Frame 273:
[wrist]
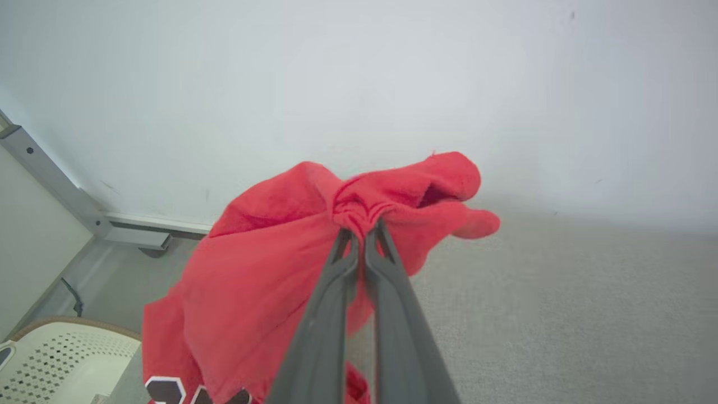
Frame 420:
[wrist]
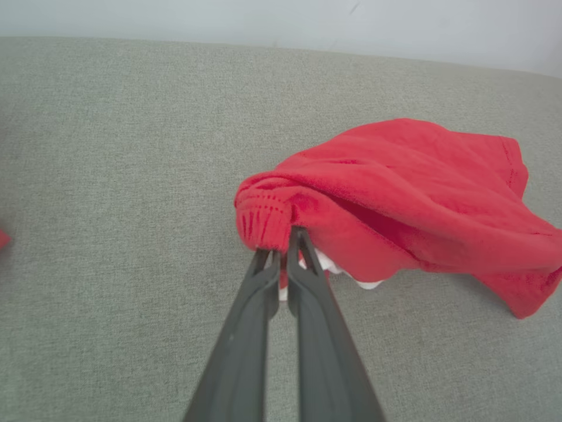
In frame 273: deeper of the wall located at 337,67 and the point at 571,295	the wall located at 337,67
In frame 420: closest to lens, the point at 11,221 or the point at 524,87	the point at 11,221
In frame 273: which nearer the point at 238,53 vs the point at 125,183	the point at 238,53
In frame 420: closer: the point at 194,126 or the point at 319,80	the point at 194,126
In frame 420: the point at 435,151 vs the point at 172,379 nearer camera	the point at 172,379
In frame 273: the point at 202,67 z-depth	384 millimeters
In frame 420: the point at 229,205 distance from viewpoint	219 millimeters
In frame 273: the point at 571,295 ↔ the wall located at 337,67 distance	378 millimeters
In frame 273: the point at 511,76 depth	343 millimeters
